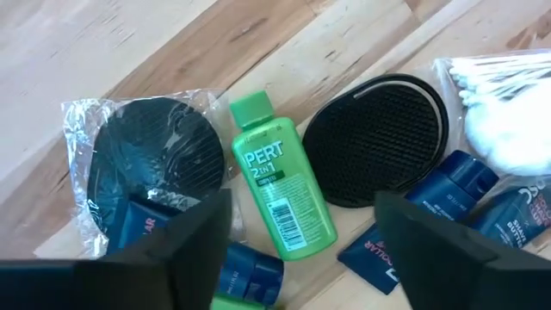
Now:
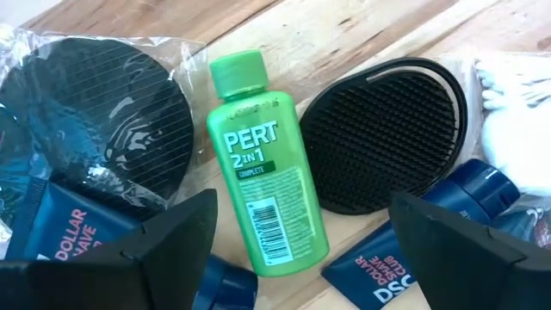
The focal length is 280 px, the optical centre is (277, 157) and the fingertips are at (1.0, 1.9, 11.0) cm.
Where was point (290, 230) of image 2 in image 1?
[302, 222]
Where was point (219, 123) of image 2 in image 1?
[240, 147]
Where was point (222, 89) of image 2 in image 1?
[240, 122]
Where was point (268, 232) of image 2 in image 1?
[285, 224]
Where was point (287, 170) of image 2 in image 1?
[294, 176]
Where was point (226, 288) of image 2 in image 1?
[259, 271]
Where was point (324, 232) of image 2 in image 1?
[331, 222]
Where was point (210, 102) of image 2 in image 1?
[233, 131]
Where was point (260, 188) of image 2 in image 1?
[275, 191]
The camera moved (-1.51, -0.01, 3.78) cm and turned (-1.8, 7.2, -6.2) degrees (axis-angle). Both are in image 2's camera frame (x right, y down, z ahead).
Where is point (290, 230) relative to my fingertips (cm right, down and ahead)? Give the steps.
Match in image 1: (302, 222)
Lens distortion: small
Corrected for the turn = (302, 222) rotated by (1.8, -7.2, 6.2) degrees = (260, 213)
Shift in x = 260 − 290 = -30 px
Pixels from centre = 260 − 277 = -17 px
Depth = (focal length × move right − pixels from centre × move ahead) ÷ shift = (280 × (-1.51) − (-17) × 3.78) ÷ (-30) = (-422.8 − (-64.26)) ÷ (-30) = -358.54 ÷ (-30) = 12.0 cm
Right of the camera = (x − centre x) × depth ÷ focal length = (290 − 277) × 12.0 ÷ 280 = 0.6 cm
Down from the camera = (y − centre y) × depth ÷ focal length = (230 − 157) × 12.0 ÷ 280 = 3.1 cm
From the fingertips = (right, down, depth) − fingertips = (0.6, 3.1, 12.0) − (1.0, 1.9, 11.0) = (-0.4, 1.2, 1.0) cm
If I closed now, would that point be between the fingertips? maybe
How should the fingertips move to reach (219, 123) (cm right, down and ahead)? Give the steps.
Match in image 1: (240, 147)
Lens distortion: small
Corrected for the turn = (240, 147) rotated by (1.8, -7.2, 6.2) degrees = (205, 132)
Shift in x = 205 − 219 = -14 px
Pixels from centre = 205 − 277 = -72 px
Depth = (focal length × move right − pixels from centre × move ahead) ÷ shift = (280 × (-1.51) − (-72) × 3.78) ÷ (-14) = (-422.8 − (-272.16)) ÷ (-14) = -150.64 ÷ (-14) = 10.8 cm
Right of the camera = (x − centre x) × depth ÷ focal length = (219 − 277) × 10.8 ÷ 280 = -2.2 cm
Down from the camera = (y − centre y) × depth ÷ focal length = (123 − 157) × 10.8 ÷ 280 = -1.3 cm
From the fingertips = (right, down, depth) − fingertips = (-2.2, -1.3, 10.8) − (1.0, 1.9, 11.0) = (-3.2, -3.2, -0.2) cm
If I closed now, would that point be between the fingertips? no
